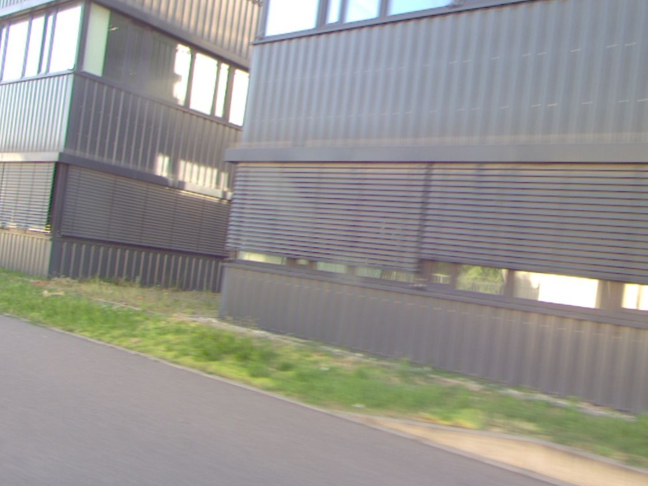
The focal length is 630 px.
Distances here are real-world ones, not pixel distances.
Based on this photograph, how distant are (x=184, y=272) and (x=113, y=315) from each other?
650cm

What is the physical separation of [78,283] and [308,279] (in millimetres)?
7629

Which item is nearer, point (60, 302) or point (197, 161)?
point (60, 302)

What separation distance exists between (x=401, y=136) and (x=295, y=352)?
3.07 m

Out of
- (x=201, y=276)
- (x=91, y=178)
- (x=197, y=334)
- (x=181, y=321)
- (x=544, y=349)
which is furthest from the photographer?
(x=201, y=276)

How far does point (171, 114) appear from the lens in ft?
54.7

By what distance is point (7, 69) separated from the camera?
58.5 feet

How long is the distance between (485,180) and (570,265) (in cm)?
149

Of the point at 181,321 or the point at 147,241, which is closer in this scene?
the point at 181,321

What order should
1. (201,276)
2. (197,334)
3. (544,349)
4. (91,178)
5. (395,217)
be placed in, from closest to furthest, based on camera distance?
(544,349) → (395,217) → (197,334) → (91,178) → (201,276)

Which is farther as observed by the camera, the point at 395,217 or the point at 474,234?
the point at 395,217

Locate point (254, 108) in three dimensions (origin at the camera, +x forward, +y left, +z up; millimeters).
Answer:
(10689, 1087, 2098)

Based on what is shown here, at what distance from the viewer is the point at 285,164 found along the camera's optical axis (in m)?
9.83

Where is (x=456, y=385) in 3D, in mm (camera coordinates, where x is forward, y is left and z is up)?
(6645, -1438, -1497)

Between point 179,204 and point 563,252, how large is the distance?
12119 millimetres

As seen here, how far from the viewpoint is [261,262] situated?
33.5 ft

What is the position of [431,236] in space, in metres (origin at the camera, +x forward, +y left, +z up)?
(7.82, -1.36, 0.09)

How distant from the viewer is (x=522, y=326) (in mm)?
6947

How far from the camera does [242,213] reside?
10.4 meters

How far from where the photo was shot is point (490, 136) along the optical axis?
295 inches

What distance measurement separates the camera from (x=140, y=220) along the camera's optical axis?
16190 millimetres

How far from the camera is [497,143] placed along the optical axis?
739 centimetres

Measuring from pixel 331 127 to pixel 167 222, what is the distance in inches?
332
